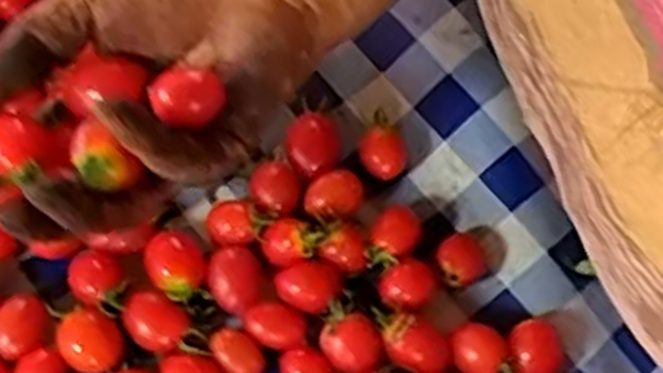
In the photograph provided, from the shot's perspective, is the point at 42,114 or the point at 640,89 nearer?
the point at 640,89

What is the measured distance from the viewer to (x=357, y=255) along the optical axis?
0.44m

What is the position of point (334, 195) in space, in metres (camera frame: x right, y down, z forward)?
(0.001, 0.004, 0.445)

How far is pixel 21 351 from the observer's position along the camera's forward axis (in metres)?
0.41

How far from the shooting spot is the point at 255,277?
1.414 feet

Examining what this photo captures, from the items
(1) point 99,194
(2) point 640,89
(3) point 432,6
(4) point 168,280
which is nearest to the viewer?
(2) point 640,89

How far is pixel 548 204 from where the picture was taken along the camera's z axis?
0.46 meters

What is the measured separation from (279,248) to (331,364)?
5.7cm

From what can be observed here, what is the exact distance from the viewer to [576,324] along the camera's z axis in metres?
0.44

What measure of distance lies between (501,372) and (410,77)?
0.513 ft

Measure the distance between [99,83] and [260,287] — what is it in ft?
0.40

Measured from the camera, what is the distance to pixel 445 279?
439 mm

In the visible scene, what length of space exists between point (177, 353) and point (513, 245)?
16.3cm

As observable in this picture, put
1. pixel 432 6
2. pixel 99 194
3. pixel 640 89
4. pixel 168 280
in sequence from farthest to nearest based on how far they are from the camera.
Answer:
pixel 432 6
pixel 168 280
pixel 99 194
pixel 640 89

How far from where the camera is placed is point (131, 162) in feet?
1.11

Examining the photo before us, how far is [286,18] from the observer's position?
1.170ft

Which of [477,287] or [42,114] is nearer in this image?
[42,114]

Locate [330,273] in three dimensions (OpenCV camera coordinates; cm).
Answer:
(-0.1, 3.9, 43.2)

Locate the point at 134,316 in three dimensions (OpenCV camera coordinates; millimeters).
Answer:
(-84, 56, 414)

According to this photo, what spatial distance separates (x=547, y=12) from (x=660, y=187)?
0.223 ft

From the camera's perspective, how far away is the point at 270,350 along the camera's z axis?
423 millimetres

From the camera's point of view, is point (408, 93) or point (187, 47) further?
point (408, 93)

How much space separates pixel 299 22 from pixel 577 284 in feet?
0.62
